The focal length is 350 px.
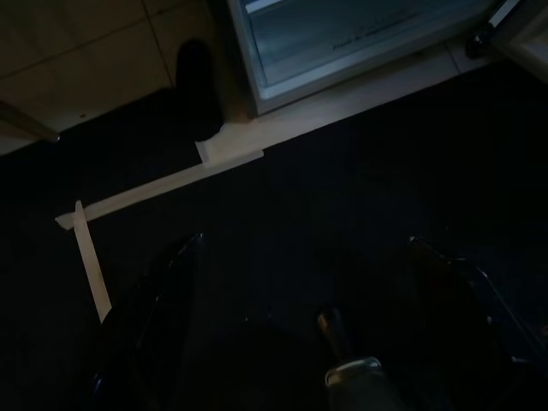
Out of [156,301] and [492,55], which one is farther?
[492,55]

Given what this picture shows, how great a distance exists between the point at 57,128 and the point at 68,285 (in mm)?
320

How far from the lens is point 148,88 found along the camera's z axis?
70.9 cm

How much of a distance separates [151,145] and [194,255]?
0.654m

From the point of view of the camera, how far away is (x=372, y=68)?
67.0cm

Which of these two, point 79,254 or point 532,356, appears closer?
point 532,356

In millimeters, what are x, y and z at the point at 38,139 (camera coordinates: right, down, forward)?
(-490, -134, 707)

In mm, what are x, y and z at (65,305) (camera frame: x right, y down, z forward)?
(-409, 194, 664)

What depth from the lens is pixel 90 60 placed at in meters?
0.719

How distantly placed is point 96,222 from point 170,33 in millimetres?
414

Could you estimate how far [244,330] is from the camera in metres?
0.645

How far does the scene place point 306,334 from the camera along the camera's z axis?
2.099ft

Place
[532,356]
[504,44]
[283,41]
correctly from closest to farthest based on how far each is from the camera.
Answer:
1. [532,356]
2. [283,41]
3. [504,44]

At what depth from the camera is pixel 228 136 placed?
693 millimetres

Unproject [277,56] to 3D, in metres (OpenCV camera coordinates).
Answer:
(0.000, -0.239, 0.557)

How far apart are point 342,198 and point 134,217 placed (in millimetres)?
405

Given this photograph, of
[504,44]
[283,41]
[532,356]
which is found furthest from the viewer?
[504,44]

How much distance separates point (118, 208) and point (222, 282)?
0.253 metres

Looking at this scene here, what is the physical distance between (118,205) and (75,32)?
1.257 ft

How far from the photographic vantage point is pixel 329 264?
0.655 metres

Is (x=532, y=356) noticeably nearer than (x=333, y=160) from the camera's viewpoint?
Yes

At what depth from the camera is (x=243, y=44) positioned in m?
0.454

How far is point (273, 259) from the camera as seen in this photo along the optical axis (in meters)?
0.660
